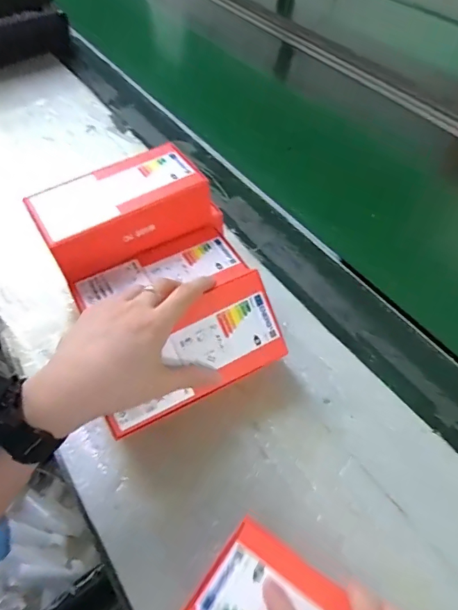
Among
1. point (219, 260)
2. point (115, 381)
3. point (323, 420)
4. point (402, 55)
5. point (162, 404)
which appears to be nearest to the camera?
point (115, 381)

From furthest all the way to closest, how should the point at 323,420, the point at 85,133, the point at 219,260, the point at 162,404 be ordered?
the point at 85,133 → the point at 219,260 → the point at 323,420 → the point at 162,404

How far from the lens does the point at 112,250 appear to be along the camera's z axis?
468 mm

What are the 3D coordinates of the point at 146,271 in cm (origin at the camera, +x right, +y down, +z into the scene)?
(-8.9, -3.6, 48.1)

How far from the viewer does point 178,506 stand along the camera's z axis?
38.2 centimetres

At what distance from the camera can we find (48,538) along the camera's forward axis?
25.01 inches

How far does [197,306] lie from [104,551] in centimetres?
22.0

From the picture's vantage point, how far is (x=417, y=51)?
72.09 inches

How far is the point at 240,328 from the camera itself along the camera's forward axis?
409 mm

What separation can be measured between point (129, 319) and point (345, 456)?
0.235 metres

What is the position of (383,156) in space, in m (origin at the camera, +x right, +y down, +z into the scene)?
(0.295, -0.281, 0.826)

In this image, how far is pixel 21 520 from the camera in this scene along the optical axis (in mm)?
629

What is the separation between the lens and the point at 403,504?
0.375 metres

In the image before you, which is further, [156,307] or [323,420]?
[323,420]

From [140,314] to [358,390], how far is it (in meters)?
0.239

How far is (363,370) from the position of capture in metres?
0.462

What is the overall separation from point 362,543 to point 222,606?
13.8cm

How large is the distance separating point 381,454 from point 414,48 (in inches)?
77.72

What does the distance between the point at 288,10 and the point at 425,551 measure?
179.2 cm

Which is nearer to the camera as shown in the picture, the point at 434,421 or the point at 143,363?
the point at 143,363

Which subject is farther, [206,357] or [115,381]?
[206,357]

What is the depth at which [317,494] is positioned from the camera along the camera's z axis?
1.258 feet

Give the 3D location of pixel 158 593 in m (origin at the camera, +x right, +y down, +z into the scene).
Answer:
(-0.055, 0.227, 0.338)
